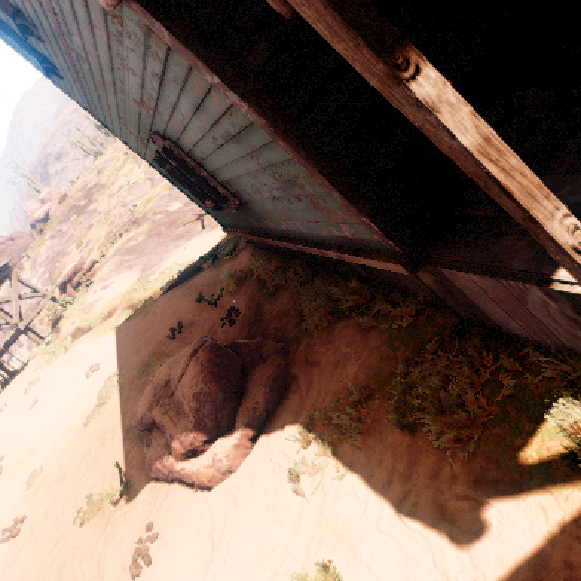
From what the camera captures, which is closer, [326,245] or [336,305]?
[326,245]

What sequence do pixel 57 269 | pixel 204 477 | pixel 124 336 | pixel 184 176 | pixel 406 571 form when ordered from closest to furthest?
pixel 406 571, pixel 204 477, pixel 184 176, pixel 124 336, pixel 57 269

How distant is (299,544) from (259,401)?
2126 mm

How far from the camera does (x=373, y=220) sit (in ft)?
12.8

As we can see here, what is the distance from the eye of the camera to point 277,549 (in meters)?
4.63

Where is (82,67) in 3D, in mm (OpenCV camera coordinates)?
(-3004, -3213, 6290)

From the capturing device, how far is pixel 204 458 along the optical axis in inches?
246

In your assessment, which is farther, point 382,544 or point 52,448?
point 52,448

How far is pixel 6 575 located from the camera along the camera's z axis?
8.26 m

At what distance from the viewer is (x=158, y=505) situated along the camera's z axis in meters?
7.00

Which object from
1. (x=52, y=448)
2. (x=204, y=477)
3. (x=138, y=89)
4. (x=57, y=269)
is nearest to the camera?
(x=138, y=89)

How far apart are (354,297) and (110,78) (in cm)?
417

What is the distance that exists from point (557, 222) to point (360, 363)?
3.67 m

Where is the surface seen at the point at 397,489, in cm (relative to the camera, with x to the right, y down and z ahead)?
(80, 156, 403)

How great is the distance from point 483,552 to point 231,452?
352cm

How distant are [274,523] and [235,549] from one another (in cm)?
60

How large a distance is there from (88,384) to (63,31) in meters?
9.84

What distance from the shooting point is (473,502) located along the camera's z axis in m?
3.52

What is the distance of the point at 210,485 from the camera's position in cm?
619

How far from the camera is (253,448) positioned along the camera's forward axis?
20.1 ft

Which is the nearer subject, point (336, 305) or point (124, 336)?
point (336, 305)

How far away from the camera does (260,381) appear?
21.9ft

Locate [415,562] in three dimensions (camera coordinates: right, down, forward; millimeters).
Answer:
(811, 1849, 3547)
